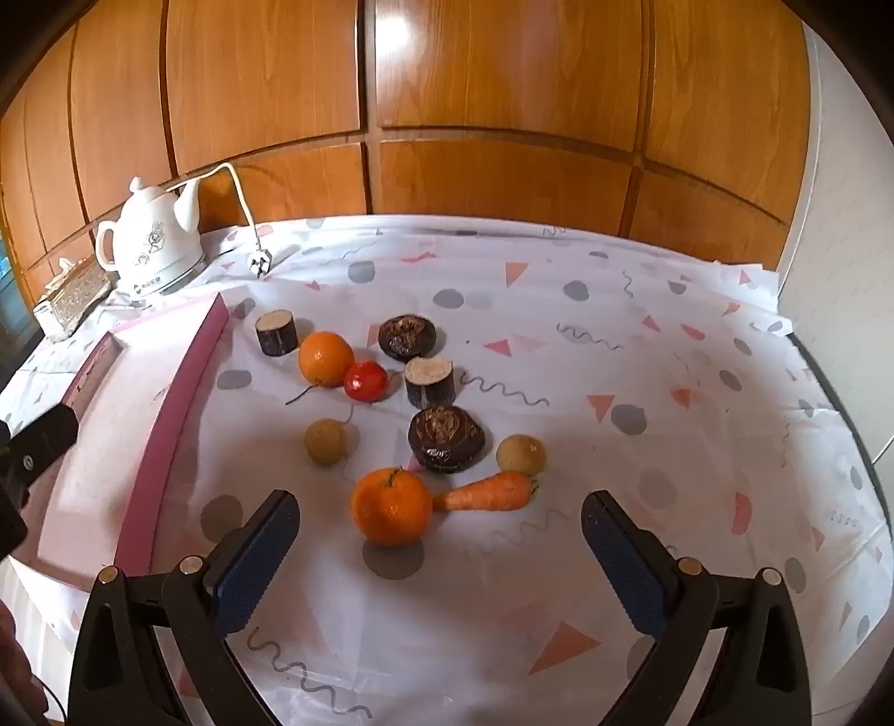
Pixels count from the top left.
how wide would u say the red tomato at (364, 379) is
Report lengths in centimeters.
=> 3.0 cm
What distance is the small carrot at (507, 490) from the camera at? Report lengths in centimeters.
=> 16.9 cm
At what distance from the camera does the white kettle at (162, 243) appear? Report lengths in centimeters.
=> 33.3 cm
